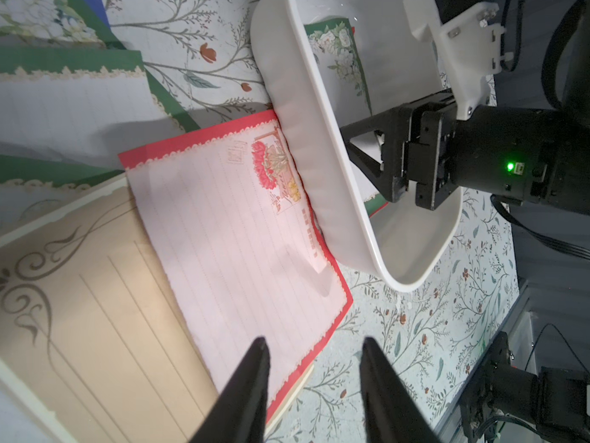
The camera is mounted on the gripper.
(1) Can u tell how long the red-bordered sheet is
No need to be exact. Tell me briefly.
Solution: around 18 cm
